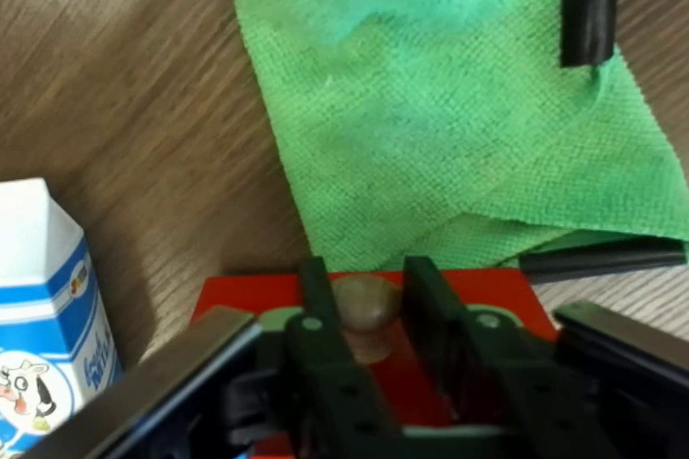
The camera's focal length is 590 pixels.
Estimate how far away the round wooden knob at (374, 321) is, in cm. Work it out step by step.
Real size ≈ 2.6 cm
Opposite edges: (362, 273), (384, 358)
Size in the image = √((384 − 362)² + (358 − 273)²) = 88 px
Distance = focal length × real size ÷ size in the image = 590 × 2.6 ÷ 88 = 17.4 cm
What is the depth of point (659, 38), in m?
0.181
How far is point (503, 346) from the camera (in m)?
0.116
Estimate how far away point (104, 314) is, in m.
0.248
